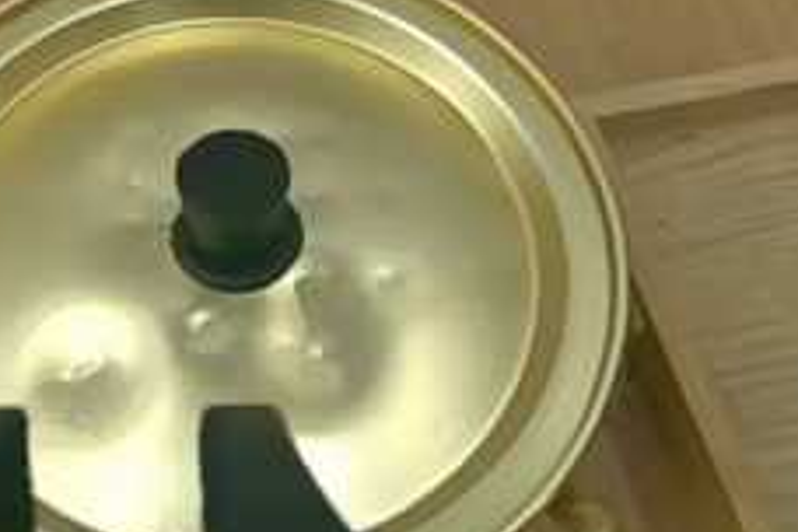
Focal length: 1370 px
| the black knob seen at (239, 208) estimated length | 3 cm. |
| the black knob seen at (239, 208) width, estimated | 2 cm. |
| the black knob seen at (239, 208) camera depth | 27 cm. |
